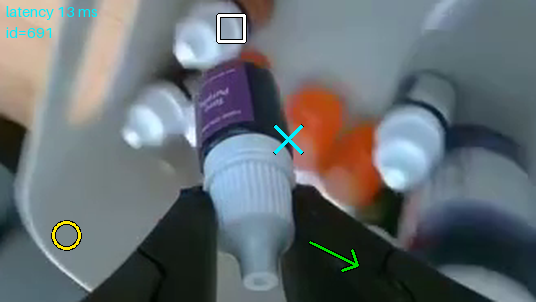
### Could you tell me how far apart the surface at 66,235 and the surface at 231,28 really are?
About 3.3 in.

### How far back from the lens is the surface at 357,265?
About 2.9 in.

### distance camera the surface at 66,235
About 6.4 in.

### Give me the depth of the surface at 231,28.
About 6.0 in.

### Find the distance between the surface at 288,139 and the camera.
About 4.2 in.

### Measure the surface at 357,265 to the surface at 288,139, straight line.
About 1.4 in.

